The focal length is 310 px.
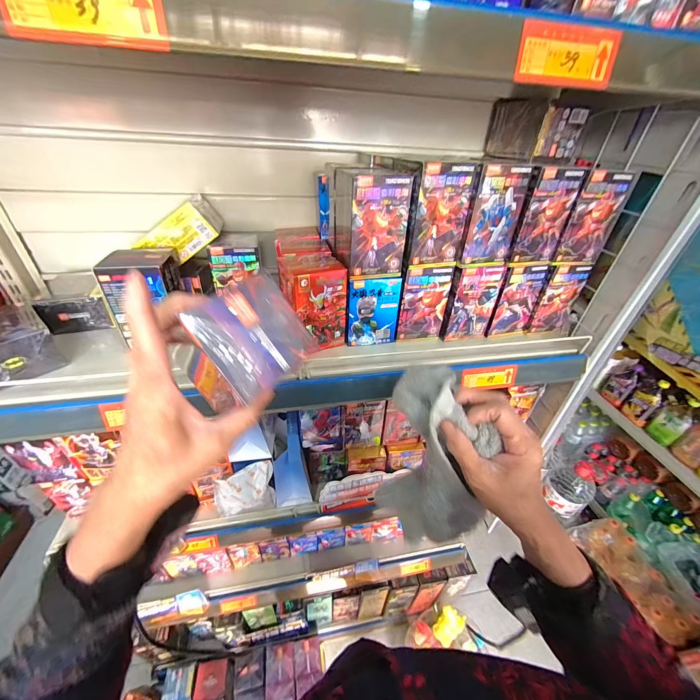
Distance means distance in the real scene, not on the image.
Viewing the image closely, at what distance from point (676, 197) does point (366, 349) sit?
1.389ft

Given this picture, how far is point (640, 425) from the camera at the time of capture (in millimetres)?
1295

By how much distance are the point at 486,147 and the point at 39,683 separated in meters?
0.78

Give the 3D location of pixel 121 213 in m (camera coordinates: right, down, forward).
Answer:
(-0.449, -0.267, 0.606)

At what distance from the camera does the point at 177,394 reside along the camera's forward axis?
7.28 inches

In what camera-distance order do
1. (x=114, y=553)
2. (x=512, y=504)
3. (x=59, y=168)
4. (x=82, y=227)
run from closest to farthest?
1. (x=114, y=553)
2. (x=512, y=504)
3. (x=59, y=168)
4. (x=82, y=227)

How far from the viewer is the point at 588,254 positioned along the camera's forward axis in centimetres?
45.3

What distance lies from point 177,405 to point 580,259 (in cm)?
54.5

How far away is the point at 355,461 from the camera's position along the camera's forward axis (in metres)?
0.58

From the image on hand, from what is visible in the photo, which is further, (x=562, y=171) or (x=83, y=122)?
(x=83, y=122)

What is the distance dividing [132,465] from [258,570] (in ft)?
2.74

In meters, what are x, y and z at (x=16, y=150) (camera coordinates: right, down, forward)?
(-0.508, -0.304, 0.470)

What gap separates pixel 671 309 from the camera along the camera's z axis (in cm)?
38.9

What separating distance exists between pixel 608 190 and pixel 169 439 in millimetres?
555

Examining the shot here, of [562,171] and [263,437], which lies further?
[263,437]

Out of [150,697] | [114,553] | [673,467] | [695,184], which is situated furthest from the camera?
[673,467]

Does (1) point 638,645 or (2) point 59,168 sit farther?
(2) point 59,168

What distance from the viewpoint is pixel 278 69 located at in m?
0.56

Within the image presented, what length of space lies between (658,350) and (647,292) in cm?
7.9

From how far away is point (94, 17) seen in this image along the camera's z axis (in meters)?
0.19

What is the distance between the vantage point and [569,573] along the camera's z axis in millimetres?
262

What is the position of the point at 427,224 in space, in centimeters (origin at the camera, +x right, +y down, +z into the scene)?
(9.6, -15.5, 38.0)

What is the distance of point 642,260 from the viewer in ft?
1.36
